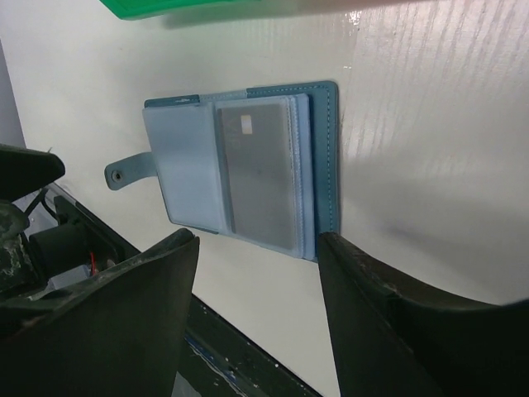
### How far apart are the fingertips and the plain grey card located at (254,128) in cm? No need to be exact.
Roughly 7 cm

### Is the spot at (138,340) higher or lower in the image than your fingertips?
Lower

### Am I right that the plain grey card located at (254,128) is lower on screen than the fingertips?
No

